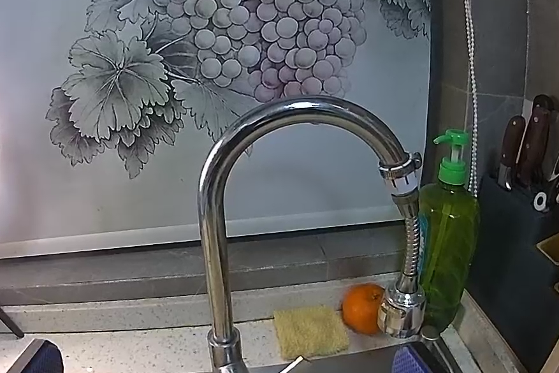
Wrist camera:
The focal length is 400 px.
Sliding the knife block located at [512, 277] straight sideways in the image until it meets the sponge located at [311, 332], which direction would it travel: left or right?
left
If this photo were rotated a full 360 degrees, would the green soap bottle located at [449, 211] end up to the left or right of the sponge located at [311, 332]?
right
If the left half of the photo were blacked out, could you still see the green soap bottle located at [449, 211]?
yes
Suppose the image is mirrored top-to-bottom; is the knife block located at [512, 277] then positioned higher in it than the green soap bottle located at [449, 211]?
yes
